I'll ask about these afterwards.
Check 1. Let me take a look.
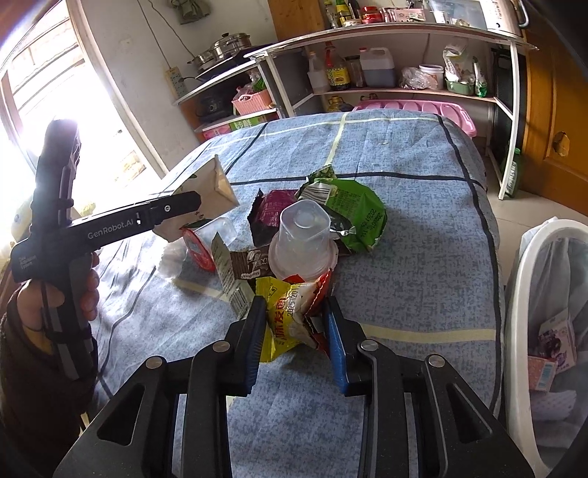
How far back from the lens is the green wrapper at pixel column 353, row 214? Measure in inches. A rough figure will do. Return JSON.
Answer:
{"result_in": 6}
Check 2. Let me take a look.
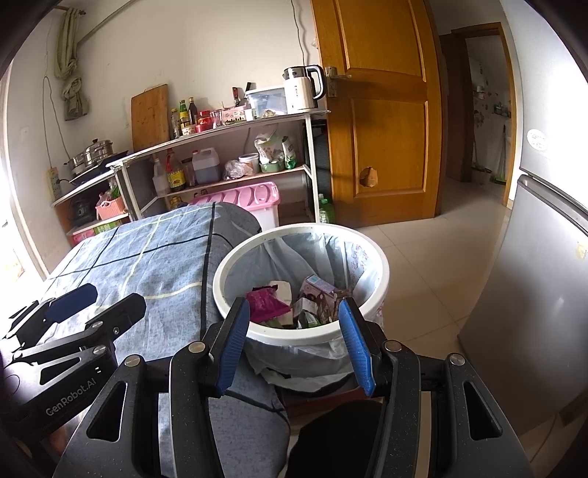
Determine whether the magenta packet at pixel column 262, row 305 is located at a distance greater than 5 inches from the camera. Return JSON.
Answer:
{"result": true}
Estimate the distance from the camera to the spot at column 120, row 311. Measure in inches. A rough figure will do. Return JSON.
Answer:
{"result_in": 4}
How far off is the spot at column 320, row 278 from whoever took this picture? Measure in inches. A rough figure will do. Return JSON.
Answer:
{"result_in": 16}
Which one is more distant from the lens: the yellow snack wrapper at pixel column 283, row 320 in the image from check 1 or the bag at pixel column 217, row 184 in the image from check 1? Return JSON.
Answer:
{"result": "bag"}
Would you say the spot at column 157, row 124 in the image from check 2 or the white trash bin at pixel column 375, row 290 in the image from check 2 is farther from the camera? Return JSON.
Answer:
{"result": "spot at column 157, row 124 in the image from check 2"}
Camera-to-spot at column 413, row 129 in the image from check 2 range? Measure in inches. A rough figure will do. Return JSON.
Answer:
{"result_in": 43}
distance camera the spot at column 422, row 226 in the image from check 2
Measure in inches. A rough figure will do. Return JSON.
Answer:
{"result_in": 53}
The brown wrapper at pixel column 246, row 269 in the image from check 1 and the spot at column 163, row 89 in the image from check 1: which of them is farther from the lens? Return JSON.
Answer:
{"result": "spot at column 163, row 89 in the image from check 1"}
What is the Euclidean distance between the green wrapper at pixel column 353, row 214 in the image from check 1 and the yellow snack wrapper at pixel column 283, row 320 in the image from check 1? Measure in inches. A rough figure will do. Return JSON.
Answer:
{"result_in": 3}
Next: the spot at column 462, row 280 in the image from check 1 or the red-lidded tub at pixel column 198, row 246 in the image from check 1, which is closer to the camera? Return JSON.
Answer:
{"result": "spot at column 462, row 280 in the image from check 1"}
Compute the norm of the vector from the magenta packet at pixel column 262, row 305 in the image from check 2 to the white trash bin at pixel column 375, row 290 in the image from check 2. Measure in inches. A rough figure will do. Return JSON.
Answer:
{"result_in": 6}
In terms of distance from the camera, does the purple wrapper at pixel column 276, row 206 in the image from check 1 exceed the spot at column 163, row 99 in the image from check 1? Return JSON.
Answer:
{"result": false}
